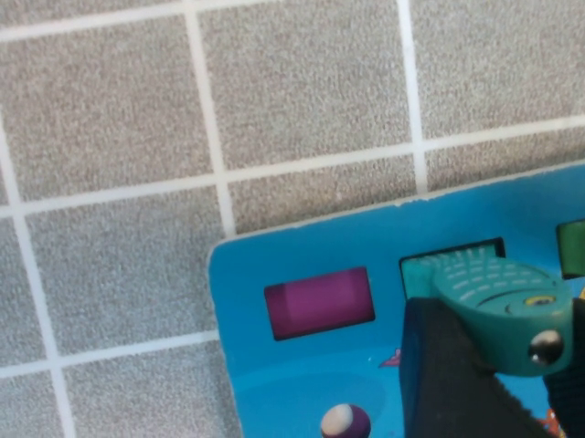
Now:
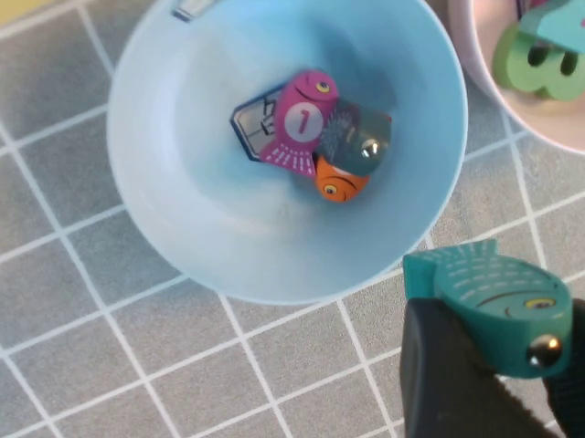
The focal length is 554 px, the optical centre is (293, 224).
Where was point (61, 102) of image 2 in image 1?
out of view
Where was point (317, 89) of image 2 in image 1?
out of view
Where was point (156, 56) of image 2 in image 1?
out of view
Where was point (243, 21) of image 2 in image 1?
out of view
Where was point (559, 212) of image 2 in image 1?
out of view
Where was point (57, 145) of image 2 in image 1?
out of view
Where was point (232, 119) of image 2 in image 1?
out of view
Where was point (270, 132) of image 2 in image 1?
out of view
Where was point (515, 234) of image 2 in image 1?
out of view
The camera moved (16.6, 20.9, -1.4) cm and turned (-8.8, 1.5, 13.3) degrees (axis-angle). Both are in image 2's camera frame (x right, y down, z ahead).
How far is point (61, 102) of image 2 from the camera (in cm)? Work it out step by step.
Match in image 1: out of view, so can't triangulate
Depth ≈ 21.3 cm
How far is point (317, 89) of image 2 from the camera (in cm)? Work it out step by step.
Match in image 1: out of view, so can't triangulate
Depth ≈ 20.3 cm
